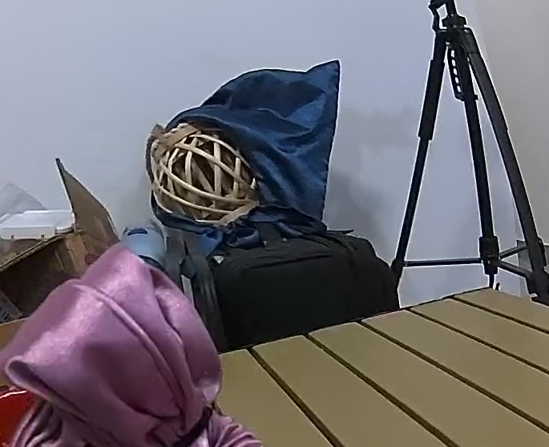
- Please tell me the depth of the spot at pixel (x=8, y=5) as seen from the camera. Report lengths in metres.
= 1.056
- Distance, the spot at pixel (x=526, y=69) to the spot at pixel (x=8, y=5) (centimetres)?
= 209.6
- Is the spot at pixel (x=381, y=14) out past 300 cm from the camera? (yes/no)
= No.
